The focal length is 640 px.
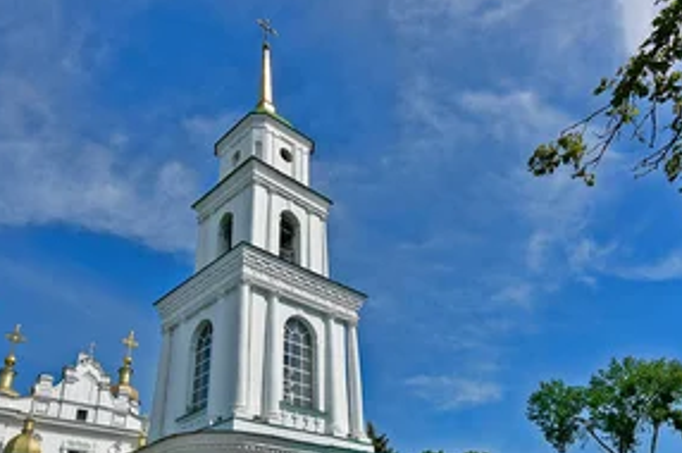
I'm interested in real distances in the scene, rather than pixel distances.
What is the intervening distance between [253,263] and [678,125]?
53.6 ft

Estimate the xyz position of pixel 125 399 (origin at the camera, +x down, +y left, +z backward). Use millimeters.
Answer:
(12531, 15544, -44372)

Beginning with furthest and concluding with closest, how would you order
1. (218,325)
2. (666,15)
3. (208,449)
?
(218,325), (208,449), (666,15)

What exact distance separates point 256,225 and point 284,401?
21.8 ft

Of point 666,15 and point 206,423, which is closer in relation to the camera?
point 666,15

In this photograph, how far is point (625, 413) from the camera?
1553 inches

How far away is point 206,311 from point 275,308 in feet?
9.19

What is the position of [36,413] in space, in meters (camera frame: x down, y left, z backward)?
(11.97, 19.34, -39.06)

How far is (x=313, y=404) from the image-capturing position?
21757 mm

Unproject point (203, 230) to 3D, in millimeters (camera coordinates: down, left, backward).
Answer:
(309, 5585, -26106)

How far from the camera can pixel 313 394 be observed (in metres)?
22.0

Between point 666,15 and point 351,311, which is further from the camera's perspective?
point 351,311

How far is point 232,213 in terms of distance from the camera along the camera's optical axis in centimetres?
2520

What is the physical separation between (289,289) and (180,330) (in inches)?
188

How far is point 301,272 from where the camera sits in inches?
908

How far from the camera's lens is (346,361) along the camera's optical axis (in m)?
23.4

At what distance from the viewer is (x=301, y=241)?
2517 cm

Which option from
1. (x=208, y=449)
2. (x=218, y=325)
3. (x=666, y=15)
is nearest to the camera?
(x=666, y=15)

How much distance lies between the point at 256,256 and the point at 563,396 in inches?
1123

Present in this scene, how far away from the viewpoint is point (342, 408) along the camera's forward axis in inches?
868

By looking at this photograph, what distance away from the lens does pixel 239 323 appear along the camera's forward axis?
20788mm

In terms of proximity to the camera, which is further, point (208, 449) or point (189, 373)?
point (189, 373)

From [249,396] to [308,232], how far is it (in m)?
7.83
